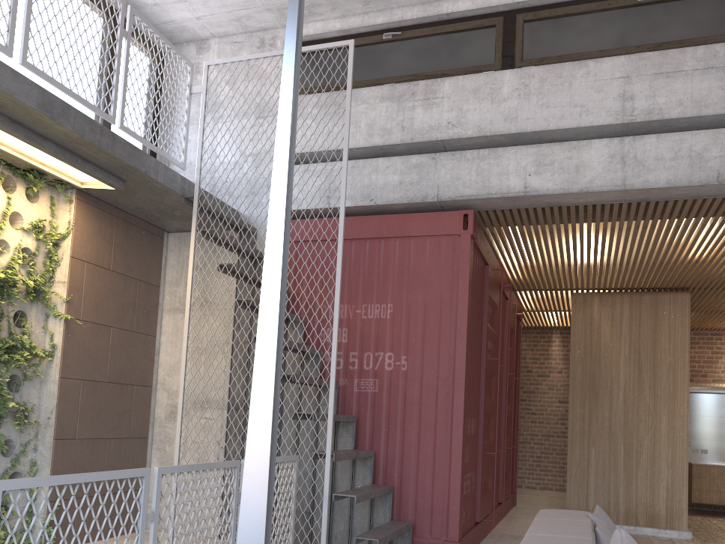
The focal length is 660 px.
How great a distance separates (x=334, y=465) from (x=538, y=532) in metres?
2.84

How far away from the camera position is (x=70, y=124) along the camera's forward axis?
447 cm

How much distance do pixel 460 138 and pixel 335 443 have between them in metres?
2.92

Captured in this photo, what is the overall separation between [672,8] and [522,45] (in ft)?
3.96

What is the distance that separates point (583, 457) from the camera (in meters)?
8.64

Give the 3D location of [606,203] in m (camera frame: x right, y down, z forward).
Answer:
(2.09, -0.57, 5.80)

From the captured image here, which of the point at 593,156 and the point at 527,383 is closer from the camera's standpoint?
the point at 593,156

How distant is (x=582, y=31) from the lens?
19.7 ft

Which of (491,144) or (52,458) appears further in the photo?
(491,144)

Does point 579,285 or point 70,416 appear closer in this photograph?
point 70,416

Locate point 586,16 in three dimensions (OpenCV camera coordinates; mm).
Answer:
(1919, -2161, 6014)

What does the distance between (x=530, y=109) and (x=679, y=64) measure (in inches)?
46.1

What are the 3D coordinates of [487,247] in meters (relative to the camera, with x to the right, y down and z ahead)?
(1.29, -0.24, 6.90)

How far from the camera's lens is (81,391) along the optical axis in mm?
5470

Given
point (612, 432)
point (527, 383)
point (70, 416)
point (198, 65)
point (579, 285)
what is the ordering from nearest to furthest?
1. point (70, 416)
2. point (198, 65)
3. point (612, 432)
4. point (579, 285)
5. point (527, 383)

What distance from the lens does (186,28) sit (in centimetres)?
702

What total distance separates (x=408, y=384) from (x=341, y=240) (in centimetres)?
153

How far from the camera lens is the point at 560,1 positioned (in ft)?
20.0

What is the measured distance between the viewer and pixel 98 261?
19.0ft

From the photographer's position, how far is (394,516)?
5548 mm

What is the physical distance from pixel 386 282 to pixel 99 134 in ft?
8.73

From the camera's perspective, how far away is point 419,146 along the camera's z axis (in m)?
6.24

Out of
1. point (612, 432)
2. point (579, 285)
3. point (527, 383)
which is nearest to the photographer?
point (612, 432)
